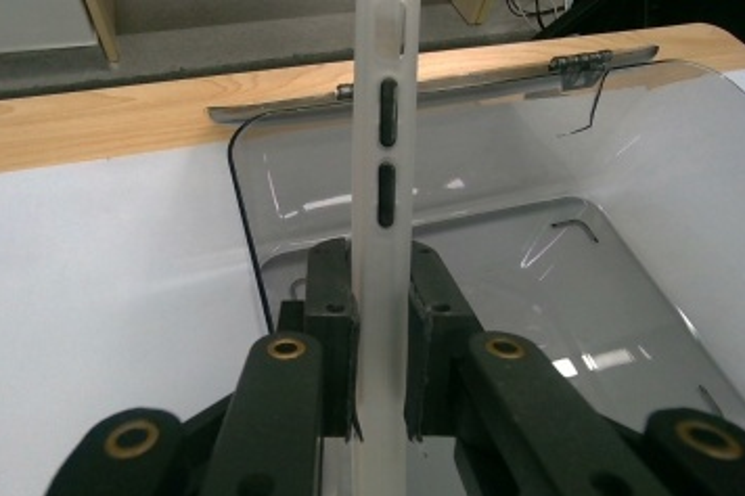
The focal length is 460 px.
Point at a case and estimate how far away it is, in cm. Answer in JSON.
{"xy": [384, 158], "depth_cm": 8.5}
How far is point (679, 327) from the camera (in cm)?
24.5
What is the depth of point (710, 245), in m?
0.232
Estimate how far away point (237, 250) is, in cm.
25.4
